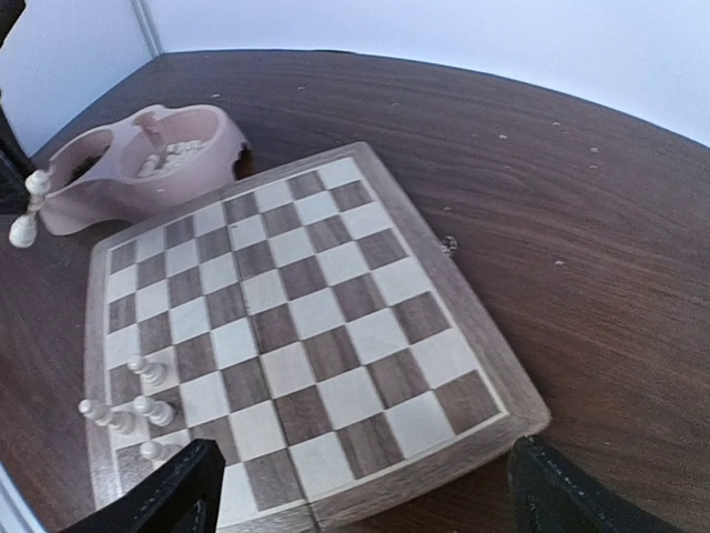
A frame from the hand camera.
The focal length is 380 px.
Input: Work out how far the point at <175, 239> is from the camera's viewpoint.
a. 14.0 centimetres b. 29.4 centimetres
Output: b.
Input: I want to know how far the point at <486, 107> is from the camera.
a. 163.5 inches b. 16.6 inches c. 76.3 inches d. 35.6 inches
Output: b.
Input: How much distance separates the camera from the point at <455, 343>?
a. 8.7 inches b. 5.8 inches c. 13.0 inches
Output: a.
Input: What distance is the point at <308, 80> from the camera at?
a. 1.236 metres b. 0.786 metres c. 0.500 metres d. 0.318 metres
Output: c.
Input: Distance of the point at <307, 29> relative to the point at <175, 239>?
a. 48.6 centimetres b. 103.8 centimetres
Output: a.
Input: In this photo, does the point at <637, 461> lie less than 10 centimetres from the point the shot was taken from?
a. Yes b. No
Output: b.
